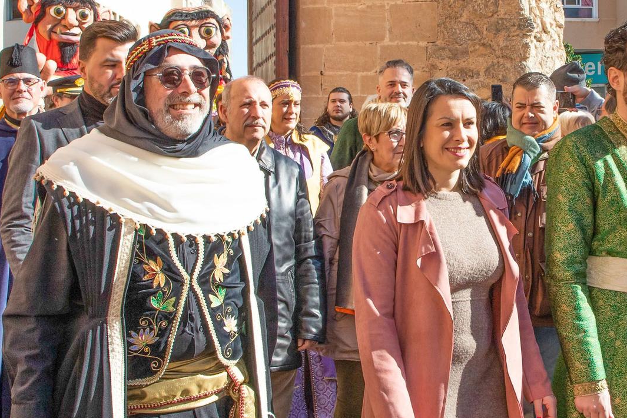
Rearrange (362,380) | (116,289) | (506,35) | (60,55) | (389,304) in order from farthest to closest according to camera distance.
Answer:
(506,35)
(60,55)
(362,380)
(389,304)
(116,289)

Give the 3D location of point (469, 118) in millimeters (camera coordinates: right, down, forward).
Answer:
(487, -282, 2611)

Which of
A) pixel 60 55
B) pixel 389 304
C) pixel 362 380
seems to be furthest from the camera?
pixel 60 55

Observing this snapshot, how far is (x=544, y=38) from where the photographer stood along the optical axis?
285 inches

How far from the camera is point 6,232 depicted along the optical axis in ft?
9.97

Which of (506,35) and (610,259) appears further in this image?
(506,35)

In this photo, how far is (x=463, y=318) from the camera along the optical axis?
2.55m

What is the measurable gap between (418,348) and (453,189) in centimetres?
52

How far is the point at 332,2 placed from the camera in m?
7.19

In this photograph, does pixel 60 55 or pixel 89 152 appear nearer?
pixel 89 152

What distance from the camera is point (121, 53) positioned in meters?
3.36

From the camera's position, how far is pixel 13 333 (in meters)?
2.16

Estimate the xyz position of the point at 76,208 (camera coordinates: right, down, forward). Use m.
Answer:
(-0.61, 0.00, 2.18)

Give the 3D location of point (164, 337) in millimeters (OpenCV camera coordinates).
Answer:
(-382, 326, 2204)

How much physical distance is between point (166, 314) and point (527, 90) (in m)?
2.30

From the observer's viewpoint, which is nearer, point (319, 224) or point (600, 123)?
point (600, 123)

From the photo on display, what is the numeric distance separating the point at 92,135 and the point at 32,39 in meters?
2.57

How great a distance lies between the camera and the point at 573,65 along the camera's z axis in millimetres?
5657

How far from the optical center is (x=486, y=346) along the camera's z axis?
8.46ft

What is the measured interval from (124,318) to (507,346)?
3.75 feet

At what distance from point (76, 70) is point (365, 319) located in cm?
278

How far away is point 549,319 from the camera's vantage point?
11.2 feet

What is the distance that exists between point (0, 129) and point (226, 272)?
186 centimetres
